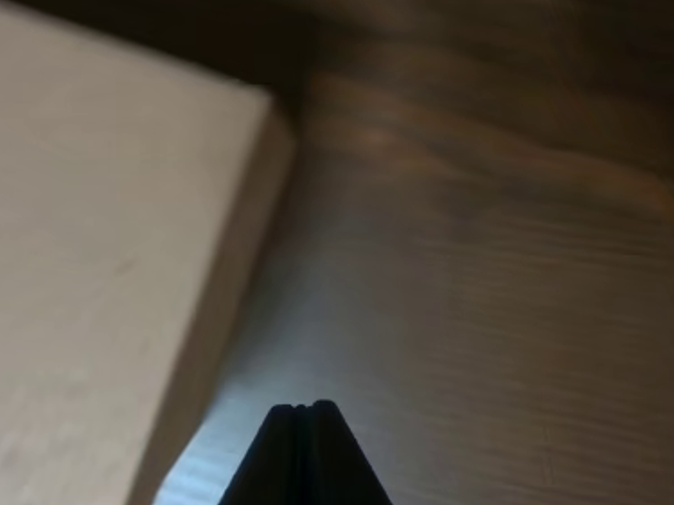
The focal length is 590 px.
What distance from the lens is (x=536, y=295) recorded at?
24.8 cm

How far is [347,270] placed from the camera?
0.816 feet

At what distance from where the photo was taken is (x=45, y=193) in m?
0.14

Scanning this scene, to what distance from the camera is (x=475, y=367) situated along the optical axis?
0.25m

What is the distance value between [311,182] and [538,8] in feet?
0.39

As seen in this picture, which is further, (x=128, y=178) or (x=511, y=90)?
(x=511, y=90)

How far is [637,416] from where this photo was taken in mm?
250

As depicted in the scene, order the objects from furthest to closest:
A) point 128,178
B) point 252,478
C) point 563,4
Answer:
point 563,4 → point 128,178 → point 252,478

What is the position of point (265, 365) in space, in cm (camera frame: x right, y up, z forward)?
(-3.1, -4.8, 25.1)

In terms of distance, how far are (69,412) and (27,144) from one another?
69 mm

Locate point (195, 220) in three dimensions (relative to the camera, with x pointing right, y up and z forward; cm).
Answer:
(-3.6, 0.8, 14.4)

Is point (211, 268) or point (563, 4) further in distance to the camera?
point (563, 4)

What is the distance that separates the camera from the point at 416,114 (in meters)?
0.24

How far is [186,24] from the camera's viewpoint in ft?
0.80

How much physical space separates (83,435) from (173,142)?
0.253 ft

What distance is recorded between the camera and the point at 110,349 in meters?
0.14

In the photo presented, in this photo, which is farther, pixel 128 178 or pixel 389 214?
pixel 389 214

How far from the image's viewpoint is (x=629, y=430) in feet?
0.82

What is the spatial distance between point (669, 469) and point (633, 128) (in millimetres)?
142

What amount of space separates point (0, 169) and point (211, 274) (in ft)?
0.20

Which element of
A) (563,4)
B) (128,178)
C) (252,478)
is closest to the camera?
(252,478)

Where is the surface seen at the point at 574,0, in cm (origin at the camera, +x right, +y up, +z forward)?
(9.8, 10.5, 24.3)

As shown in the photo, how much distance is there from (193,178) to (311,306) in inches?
4.55
